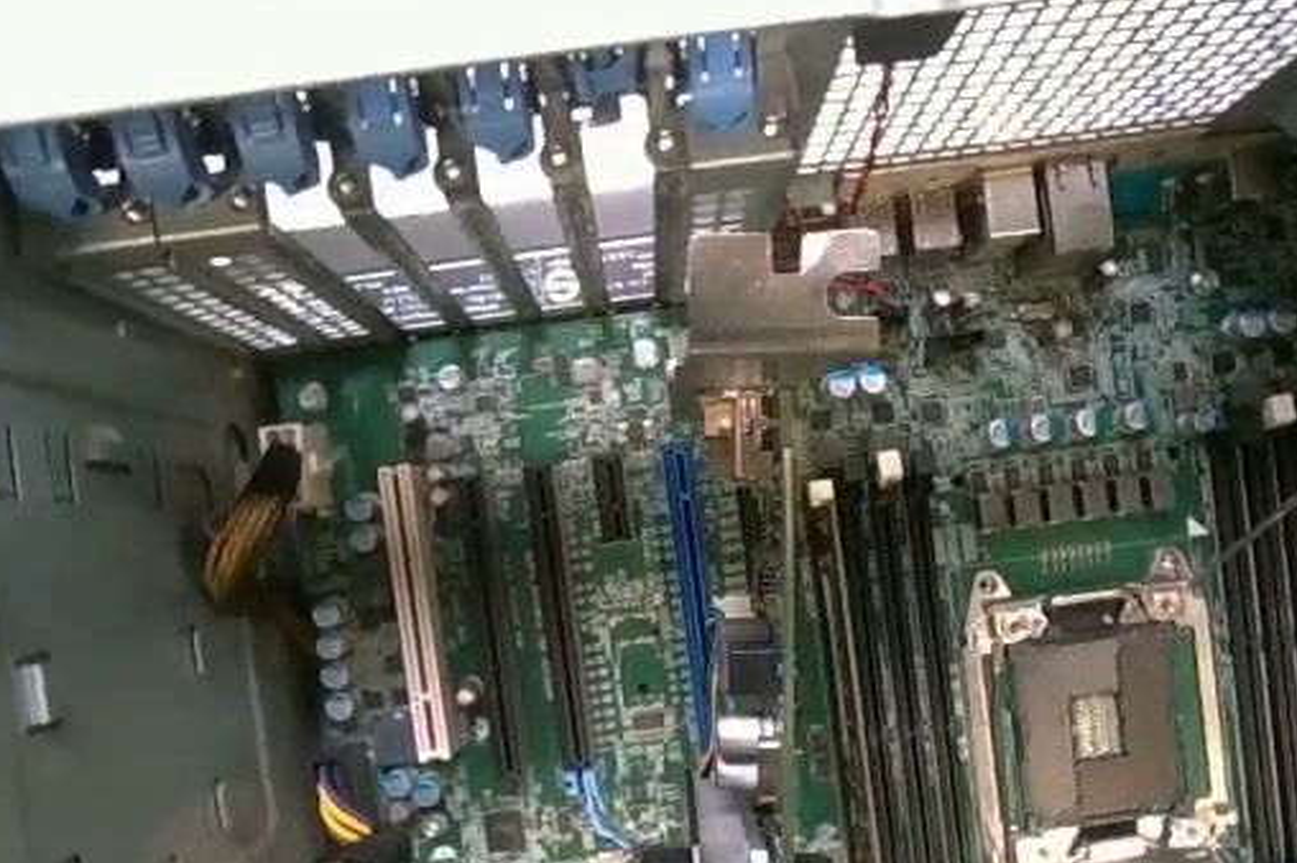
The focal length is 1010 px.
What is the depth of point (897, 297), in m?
0.298
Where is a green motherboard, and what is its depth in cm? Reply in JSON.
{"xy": [1058, 407], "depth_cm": 30.1}
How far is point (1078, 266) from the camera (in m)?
0.288
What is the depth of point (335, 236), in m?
0.204
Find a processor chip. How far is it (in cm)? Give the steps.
Pixel: (1091, 695)
Edge pixels: (1092, 635), (1113, 820)
Size in pixels = √((1113 - 1092)² + (820 - 635)²) = 186 px
Physical size ≈ 5.6 cm
Distance from the camera = focal length · physical size / size in pixels = 1010 · 5.6 / 186 = 30.4 cm
